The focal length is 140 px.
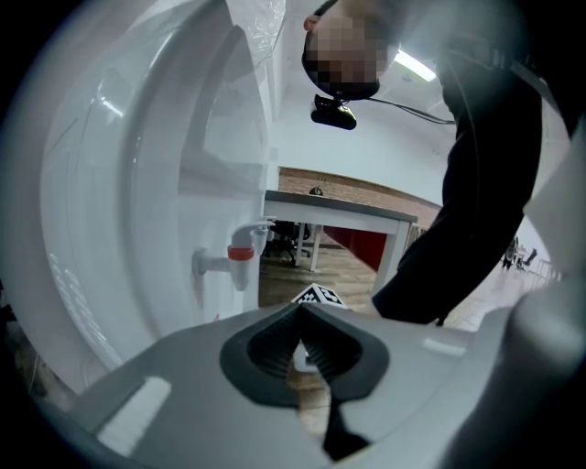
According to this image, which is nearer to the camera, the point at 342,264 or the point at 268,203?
the point at 268,203

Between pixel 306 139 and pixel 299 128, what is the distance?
8.17 inches

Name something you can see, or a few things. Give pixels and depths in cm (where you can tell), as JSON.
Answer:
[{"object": "grey table", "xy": [338, 206], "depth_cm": 32.9}, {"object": "red tap", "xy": [240, 256]}]

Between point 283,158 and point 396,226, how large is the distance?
203.8cm

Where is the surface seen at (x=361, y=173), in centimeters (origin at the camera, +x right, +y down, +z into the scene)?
(115.6, -105.3, 211.0)

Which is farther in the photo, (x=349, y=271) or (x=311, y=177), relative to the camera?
(x=311, y=177)

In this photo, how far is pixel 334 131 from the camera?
6.195 feet

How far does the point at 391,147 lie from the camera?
1991 millimetres

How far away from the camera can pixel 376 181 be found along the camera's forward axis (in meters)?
2.17

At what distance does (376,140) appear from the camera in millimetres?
1953

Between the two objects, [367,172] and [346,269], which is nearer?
[346,269]

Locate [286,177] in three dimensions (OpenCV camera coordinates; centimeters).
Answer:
(-12.2, -95.6, 217.4)

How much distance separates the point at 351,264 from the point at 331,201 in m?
1.71

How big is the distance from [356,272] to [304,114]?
2.47 metres

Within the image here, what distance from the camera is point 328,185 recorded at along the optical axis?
2.25 meters

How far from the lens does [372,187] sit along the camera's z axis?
7.491 ft

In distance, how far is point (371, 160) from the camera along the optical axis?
2054 mm

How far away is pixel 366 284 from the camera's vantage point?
130.8 centimetres
